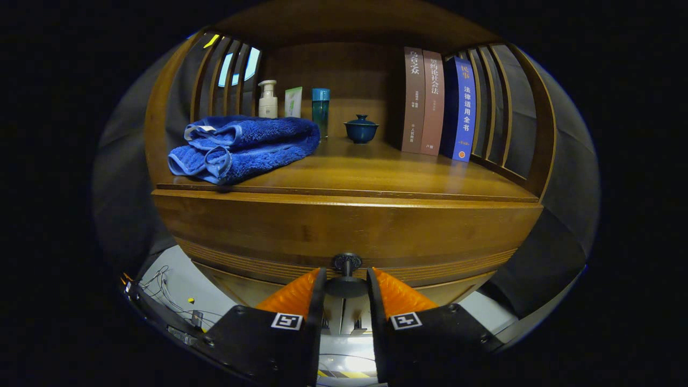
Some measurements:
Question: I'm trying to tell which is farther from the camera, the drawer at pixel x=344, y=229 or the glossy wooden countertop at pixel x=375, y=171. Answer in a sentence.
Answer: Comparing the glossy wooden countertop at pixel x=375, y=171 and the drawer at pixel x=344, y=229, the more distant object is the glossy wooden countertop.

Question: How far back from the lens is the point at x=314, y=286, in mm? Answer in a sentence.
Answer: The camera is separated from the point at x=314, y=286 by 101 millimeters.

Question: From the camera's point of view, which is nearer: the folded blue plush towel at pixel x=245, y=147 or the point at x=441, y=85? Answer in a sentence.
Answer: In this photo, of the folded blue plush towel at pixel x=245, y=147 and the point at x=441, y=85, the one closer to the camera is the folded blue plush towel at pixel x=245, y=147.

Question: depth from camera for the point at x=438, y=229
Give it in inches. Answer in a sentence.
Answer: In camera coordinates, the point at x=438, y=229 has a depth of 5 inches.

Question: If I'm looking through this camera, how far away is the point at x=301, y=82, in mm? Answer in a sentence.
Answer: Seen from the camera, the point at x=301, y=82 lies at a depth of 352 millimeters.

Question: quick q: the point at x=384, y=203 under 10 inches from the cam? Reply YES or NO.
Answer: YES.

